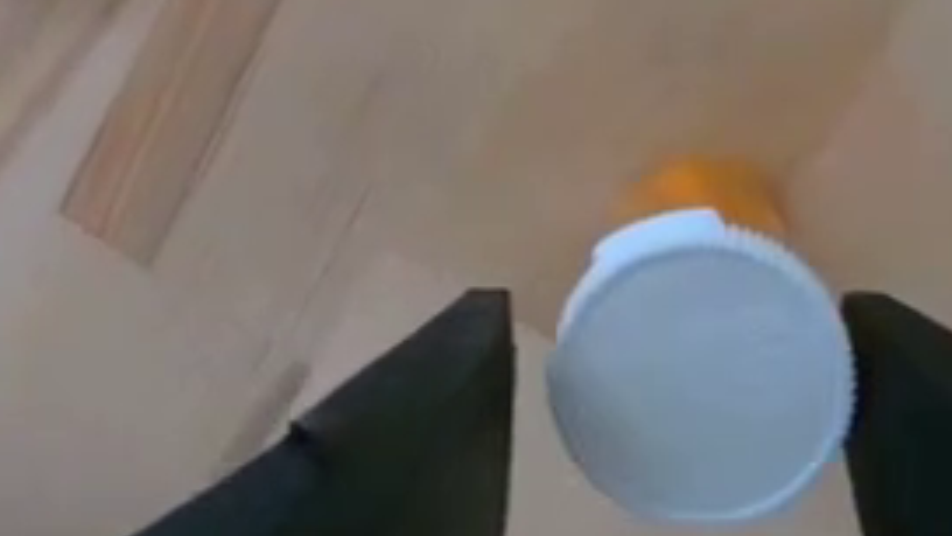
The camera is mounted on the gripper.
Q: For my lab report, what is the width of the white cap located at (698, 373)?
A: 2.3 cm
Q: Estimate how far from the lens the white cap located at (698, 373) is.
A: 8.6 cm
